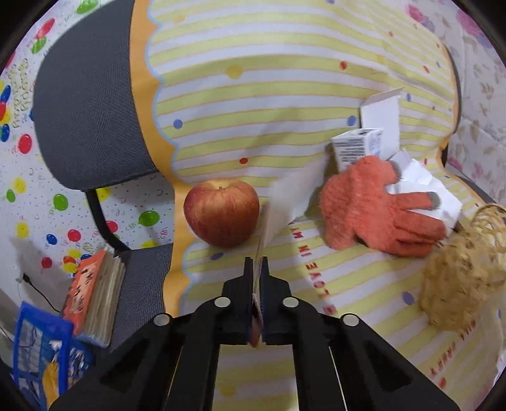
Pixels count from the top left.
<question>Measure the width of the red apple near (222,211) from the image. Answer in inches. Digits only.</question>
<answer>3.0</answer>
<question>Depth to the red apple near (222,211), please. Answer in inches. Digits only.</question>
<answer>6.9</answer>
